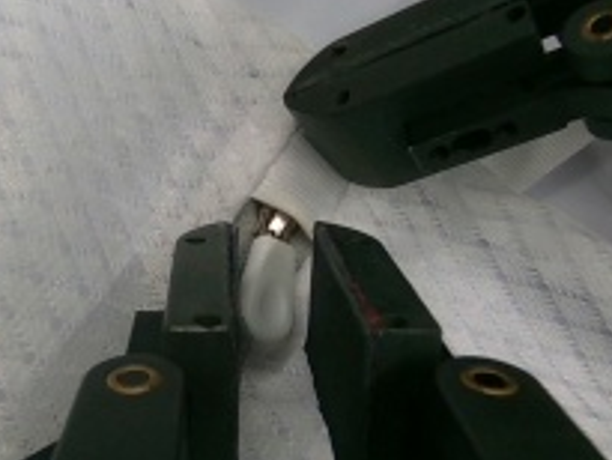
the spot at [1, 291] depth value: 3.9 in
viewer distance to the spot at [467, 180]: 5.2 in
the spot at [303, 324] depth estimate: 4.2 in
